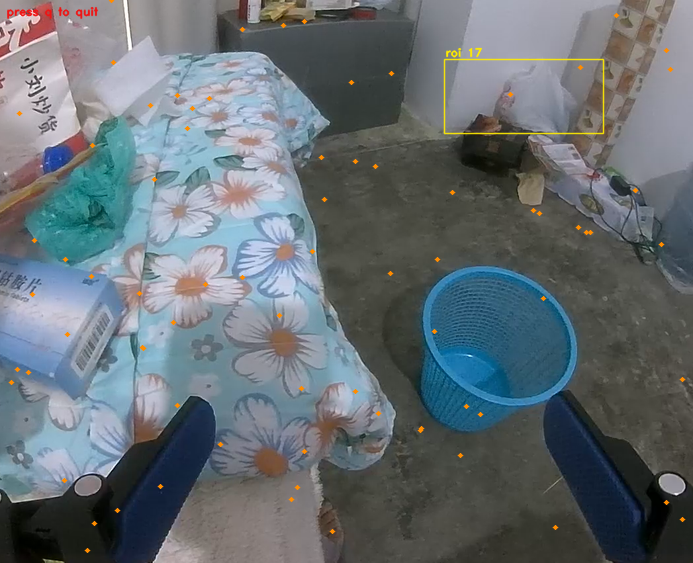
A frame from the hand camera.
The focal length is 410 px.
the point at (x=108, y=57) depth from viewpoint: 29.9 centimetres
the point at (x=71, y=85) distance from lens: 29.0 centimetres
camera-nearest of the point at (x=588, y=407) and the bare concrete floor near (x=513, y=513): the bare concrete floor near (x=513, y=513)
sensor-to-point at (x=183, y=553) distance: 17.7 centimetres
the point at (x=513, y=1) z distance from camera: 103.6 centimetres
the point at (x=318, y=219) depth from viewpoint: 104.5 centimetres
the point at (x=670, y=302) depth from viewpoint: 93.5 centimetres
